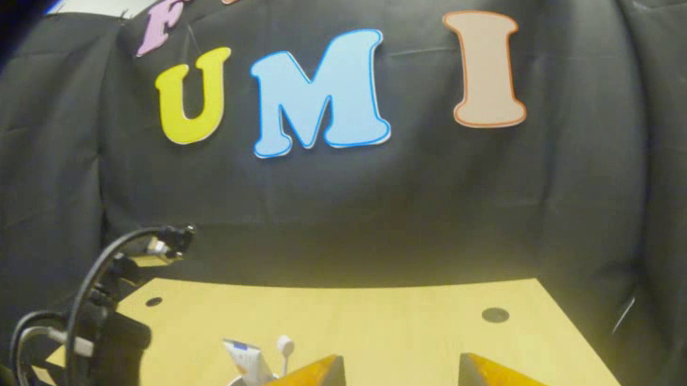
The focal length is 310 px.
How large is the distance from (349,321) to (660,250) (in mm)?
616

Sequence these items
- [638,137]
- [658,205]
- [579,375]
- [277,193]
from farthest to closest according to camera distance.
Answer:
[277,193]
[638,137]
[658,205]
[579,375]

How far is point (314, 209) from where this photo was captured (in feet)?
2.26

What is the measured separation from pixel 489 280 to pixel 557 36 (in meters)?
0.65

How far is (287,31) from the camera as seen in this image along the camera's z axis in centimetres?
65.5

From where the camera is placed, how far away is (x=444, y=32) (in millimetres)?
528

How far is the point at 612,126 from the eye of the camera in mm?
404

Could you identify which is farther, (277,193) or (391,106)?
(277,193)

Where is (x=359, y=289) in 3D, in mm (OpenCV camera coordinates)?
(31, 241, 634)

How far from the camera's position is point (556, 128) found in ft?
1.56

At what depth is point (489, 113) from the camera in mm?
521

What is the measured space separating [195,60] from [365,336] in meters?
0.95

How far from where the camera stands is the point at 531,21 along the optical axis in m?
0.46

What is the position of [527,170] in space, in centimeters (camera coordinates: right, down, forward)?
(36.2, -6.2, 51.9)

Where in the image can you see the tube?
[247, 358]

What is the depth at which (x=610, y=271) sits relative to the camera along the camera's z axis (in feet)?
1.38

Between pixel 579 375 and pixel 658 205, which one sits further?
pixel 658 205

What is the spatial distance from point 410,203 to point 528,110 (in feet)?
1.08
